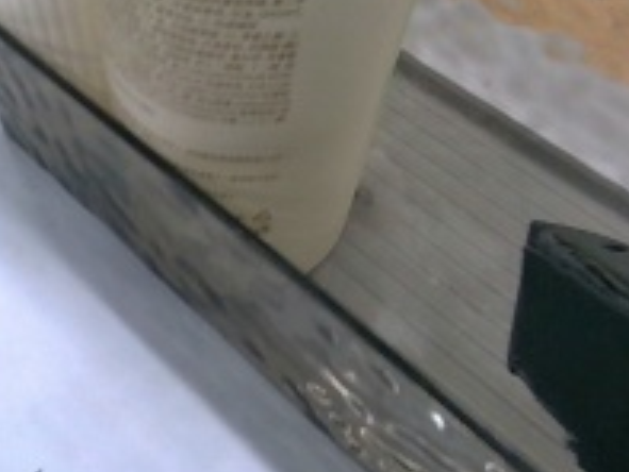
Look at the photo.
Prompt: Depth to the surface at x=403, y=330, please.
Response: approximately 241 mm

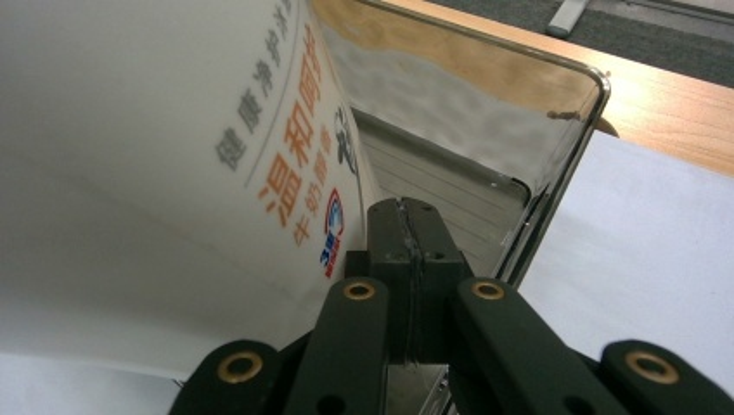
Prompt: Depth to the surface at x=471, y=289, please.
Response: approximately 71 mm

